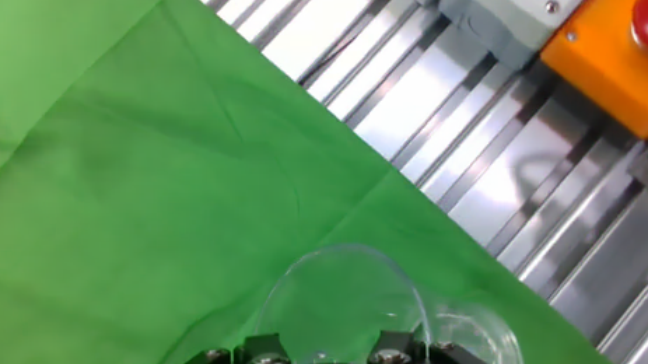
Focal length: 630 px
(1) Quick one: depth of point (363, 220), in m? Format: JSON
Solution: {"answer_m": 0.387}
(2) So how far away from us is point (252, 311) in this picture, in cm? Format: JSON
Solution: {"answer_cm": 38.2}
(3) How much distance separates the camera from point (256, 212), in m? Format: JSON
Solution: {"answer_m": 0.390}
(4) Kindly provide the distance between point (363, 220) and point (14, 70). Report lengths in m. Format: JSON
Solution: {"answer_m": 0.239}
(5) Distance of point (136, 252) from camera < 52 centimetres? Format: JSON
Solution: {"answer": true}
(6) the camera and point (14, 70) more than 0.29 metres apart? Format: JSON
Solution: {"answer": true}
